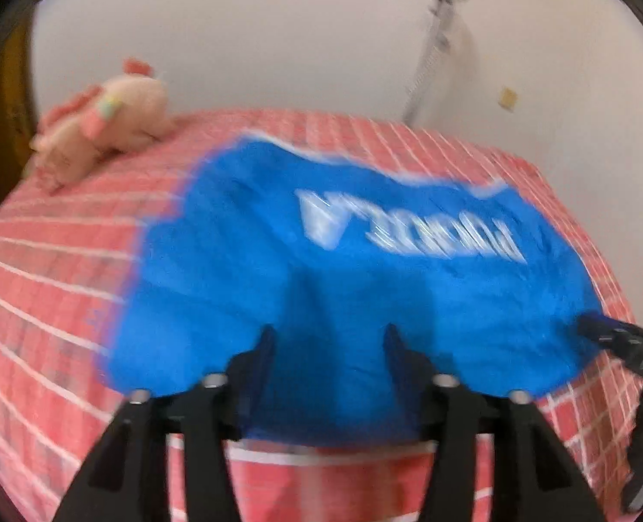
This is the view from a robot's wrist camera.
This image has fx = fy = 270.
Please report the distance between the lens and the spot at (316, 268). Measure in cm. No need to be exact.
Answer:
~18 centimetres.
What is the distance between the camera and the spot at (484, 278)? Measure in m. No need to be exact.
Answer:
~0.19 metres.
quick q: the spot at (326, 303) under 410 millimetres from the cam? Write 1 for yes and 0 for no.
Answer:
1
